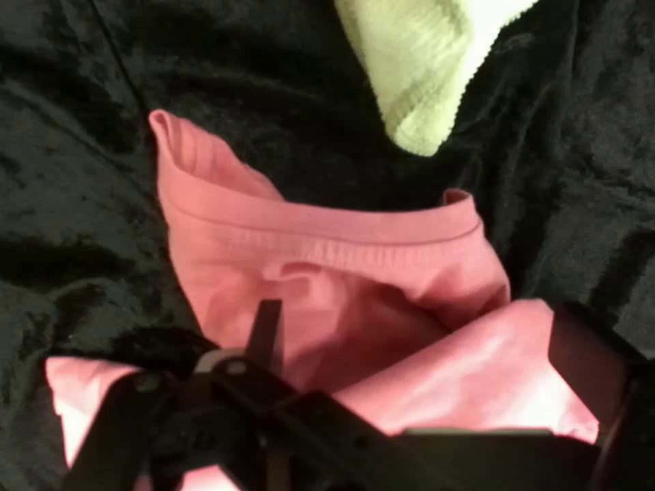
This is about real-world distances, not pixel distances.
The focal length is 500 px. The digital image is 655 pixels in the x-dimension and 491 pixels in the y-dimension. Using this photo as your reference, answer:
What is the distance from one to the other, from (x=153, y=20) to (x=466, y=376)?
0.543 ft

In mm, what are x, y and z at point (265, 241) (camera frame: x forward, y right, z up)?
(156, -20, 1)

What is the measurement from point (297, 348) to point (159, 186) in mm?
75

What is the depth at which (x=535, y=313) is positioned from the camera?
0.193 meters

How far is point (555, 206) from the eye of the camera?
214 millimetres

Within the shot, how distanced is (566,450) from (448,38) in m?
0.117

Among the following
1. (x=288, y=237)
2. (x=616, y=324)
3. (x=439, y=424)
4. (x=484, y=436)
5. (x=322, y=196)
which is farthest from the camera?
(x=616, y=324)

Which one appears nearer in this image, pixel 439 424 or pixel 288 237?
pixel 288 237

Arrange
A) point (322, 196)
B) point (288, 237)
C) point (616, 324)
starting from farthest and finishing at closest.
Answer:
1. point (616, 324)
2. point (322, 196)
3. point (288, 237)

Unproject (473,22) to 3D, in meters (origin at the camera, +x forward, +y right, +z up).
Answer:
(0.154, 0.045, 0.068)

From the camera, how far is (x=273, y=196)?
188 millimetres

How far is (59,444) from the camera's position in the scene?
23.9 centimetres

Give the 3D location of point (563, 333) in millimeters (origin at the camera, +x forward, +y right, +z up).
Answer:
(152, 72, -27)

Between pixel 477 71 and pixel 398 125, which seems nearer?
pixel 398 125

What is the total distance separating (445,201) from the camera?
199 mm

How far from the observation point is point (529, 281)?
23.0 cm

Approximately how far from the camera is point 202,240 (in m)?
0.160

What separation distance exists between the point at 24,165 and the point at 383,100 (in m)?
0.132

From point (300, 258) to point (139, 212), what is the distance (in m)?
0.077

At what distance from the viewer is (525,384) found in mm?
187

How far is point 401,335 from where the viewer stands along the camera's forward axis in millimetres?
193

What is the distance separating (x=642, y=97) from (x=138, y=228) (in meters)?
0.208
